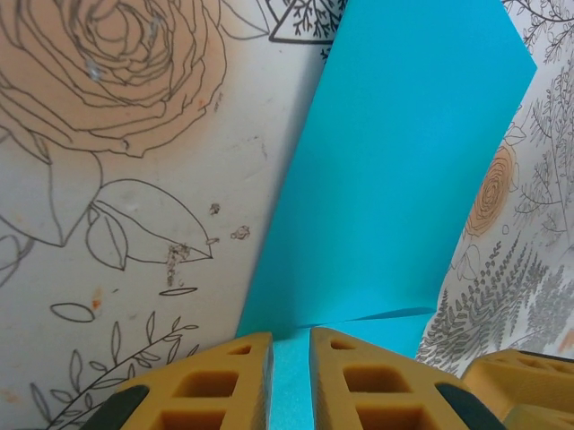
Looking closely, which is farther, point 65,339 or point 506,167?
point 506,167

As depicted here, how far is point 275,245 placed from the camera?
8.5cm

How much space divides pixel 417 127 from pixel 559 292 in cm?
26.4

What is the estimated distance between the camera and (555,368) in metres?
0.15

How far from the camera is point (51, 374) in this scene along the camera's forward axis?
0.206ft

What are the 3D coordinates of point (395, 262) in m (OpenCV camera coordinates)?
(0.038, 0.016, 0.119)

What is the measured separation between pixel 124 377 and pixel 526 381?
0.14 meters

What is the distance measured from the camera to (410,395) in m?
0.06

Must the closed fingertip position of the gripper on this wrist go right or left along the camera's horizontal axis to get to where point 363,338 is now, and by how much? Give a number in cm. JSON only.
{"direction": "right", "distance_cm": 2.6}

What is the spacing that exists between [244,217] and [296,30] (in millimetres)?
40

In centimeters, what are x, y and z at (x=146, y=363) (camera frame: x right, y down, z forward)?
(-2.9, 3.1, 7.4)

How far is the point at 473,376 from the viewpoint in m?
0.14

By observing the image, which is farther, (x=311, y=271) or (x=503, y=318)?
(x=503, y=318)

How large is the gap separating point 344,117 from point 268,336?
0.06 m

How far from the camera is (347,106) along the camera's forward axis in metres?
0.09

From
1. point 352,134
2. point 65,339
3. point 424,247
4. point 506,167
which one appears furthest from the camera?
point 506,167

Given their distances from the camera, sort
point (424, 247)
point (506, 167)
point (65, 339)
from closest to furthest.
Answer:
1. point (65, 339)
2. point (424, 247)
3. point (506, 167)

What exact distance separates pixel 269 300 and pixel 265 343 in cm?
1.1

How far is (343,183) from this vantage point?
92 mm

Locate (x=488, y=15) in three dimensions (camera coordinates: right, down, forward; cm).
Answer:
(6.2, -6.1, 10.6)

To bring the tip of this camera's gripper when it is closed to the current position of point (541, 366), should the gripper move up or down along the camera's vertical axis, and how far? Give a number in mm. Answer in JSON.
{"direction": "down", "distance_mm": 28}

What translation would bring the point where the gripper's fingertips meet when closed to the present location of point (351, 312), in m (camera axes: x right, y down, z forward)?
(0.020, -0.004, 0.020)

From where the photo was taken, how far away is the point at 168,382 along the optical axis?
6.5 cm

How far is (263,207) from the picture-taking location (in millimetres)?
79

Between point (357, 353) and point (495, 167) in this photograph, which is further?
point (495, 167)

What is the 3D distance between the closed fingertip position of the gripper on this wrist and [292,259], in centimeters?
2.4

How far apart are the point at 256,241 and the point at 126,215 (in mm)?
29
